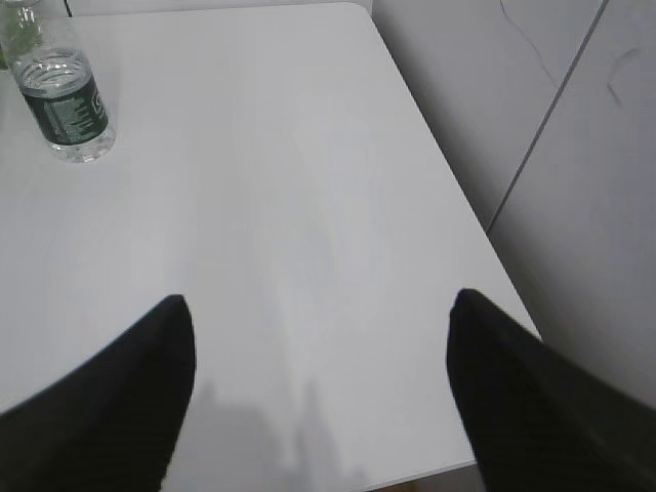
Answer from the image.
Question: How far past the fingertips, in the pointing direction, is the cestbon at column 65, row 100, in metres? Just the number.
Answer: 0.321

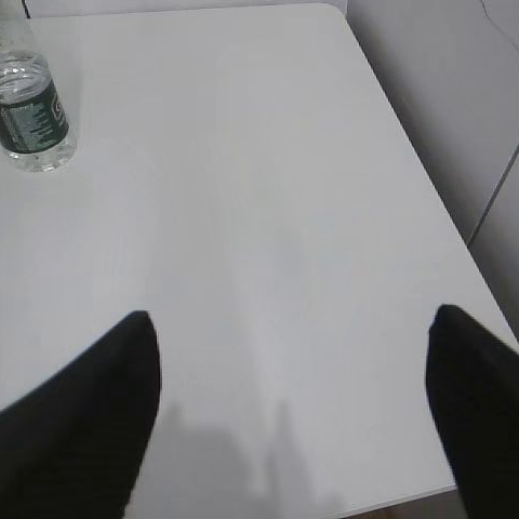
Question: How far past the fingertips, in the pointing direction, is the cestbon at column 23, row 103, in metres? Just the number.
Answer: 0.320

